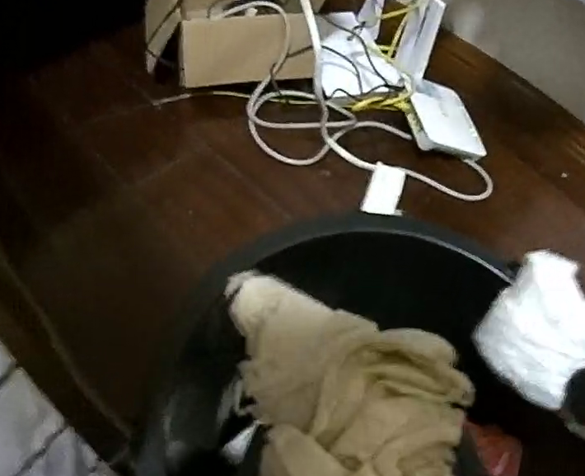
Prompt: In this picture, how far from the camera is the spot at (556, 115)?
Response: Approximately 70.6 cm

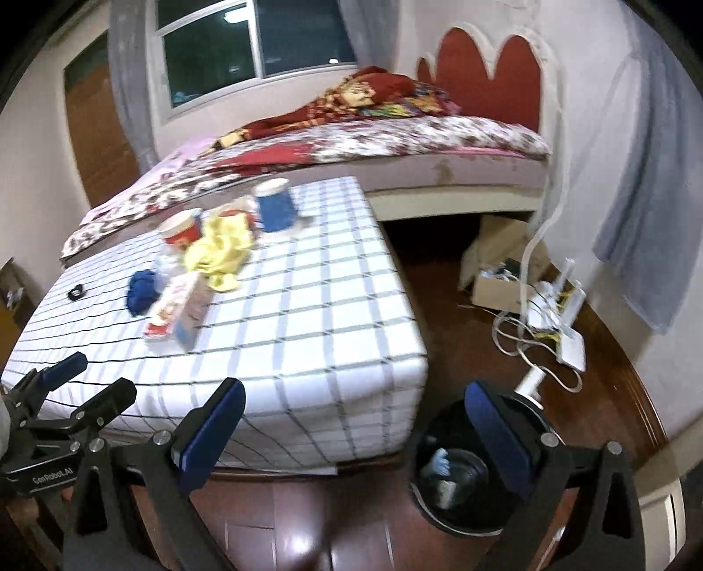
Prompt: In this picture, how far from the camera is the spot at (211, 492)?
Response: Approximately 46.9 cm

